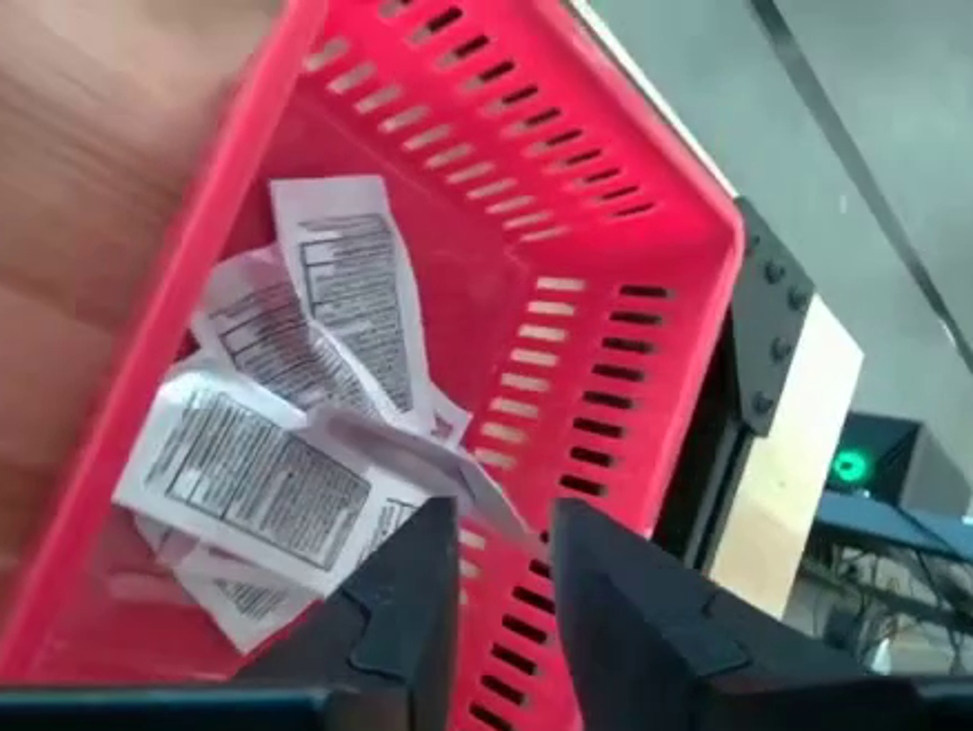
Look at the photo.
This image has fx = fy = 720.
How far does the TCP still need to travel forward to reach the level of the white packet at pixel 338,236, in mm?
I'd say 62 mm.
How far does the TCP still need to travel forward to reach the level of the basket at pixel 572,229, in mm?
I'd say 86 mm.
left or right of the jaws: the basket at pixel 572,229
Right, as far as I can tell.
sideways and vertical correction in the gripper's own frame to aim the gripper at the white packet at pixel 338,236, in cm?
Move the gripper 3.3 cm left and 3.5 cm up.
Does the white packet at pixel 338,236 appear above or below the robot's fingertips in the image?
The white packet at pixel 338,236 appears above the robot's fingertips in the image.
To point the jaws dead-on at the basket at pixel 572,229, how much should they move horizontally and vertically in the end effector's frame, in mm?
To center the basket at pixel 572,229 on the tool axis, the gripper moves 21 mm right and 33 mm up.
